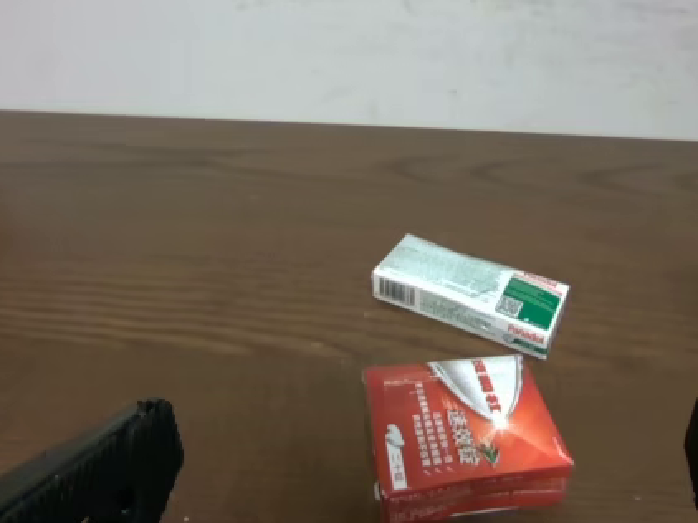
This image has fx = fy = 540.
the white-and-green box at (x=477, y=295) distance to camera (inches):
13.1
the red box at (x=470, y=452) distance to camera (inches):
9.2
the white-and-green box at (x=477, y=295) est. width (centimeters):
4.6
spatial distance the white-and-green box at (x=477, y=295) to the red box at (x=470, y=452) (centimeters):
11.5
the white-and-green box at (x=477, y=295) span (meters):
0.117
